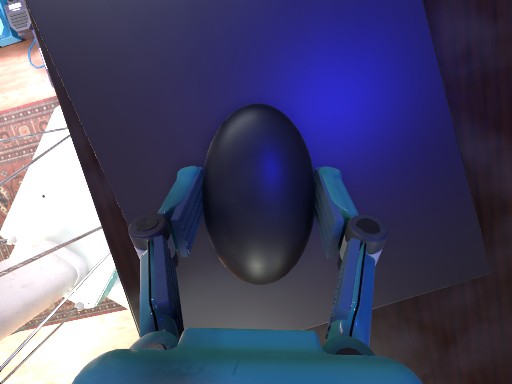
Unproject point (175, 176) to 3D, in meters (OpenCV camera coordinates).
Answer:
(-0.054, -0.010, 0.168)

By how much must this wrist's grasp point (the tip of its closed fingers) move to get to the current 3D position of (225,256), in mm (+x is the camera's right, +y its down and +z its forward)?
(-17, 32, -4)

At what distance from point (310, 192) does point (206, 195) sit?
0.174ft

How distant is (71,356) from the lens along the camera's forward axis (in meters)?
1.067

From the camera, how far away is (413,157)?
0.527 ft

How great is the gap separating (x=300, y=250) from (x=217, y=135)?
7.3 cm

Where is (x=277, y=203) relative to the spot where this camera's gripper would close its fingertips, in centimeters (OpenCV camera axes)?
(0.9, 0.3, -1.6)

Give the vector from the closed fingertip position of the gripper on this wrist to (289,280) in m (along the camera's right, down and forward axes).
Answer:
(0.022, 0.060, 0.041)

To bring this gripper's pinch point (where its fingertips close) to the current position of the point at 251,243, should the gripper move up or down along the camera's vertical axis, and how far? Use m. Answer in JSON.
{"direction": "down", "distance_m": 0.023}

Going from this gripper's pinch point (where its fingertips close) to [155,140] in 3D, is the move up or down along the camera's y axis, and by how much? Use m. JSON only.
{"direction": "up", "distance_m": 0.036}

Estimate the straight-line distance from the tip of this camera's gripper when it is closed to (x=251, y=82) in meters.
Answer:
0.074

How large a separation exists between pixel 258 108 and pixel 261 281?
0.090 meters

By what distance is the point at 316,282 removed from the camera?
177 millimetres

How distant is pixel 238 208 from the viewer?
0.399 ft

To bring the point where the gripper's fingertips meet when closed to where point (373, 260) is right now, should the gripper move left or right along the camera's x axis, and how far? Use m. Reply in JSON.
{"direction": "right", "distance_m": 0.043}

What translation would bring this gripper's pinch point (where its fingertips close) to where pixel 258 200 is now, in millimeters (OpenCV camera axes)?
(0, 2, -16)

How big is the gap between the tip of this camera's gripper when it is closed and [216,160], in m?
0.030

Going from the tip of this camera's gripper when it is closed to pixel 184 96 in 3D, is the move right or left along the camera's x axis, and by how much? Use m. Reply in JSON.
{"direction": "left", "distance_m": 0.047}

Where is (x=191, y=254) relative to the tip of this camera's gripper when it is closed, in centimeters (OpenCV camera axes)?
(-4.7, 4.2, 4.0)

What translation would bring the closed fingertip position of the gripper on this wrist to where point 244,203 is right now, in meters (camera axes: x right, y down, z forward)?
(-0.007, 0.003, -0.016)
